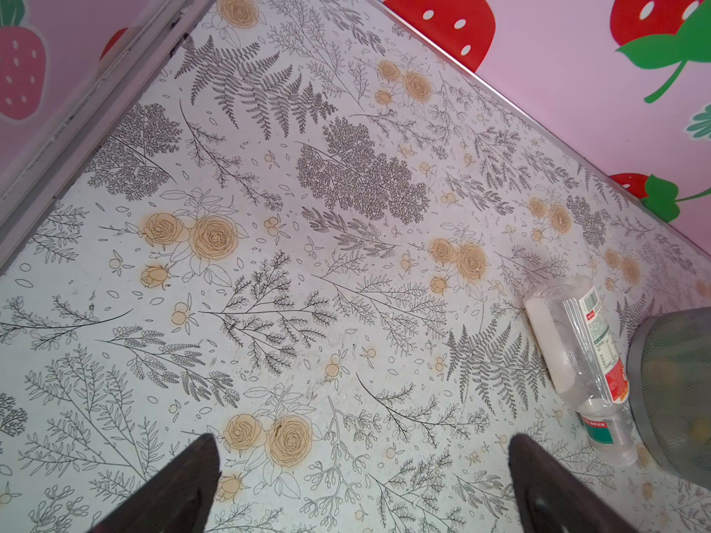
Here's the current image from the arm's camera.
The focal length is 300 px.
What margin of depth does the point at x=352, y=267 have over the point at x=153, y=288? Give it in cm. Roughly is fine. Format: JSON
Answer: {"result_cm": 5}
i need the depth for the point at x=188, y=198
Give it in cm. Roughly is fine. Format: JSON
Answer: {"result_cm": 28}
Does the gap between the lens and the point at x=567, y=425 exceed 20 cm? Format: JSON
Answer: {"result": true}
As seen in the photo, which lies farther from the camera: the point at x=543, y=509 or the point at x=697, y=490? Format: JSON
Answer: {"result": "point at x=697, y=490"}
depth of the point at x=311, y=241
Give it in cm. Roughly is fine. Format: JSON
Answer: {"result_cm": 30}
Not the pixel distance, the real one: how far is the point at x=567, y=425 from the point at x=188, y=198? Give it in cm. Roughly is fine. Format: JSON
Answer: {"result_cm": 48}
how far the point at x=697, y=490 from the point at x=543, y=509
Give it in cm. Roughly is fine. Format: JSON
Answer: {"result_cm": 58}
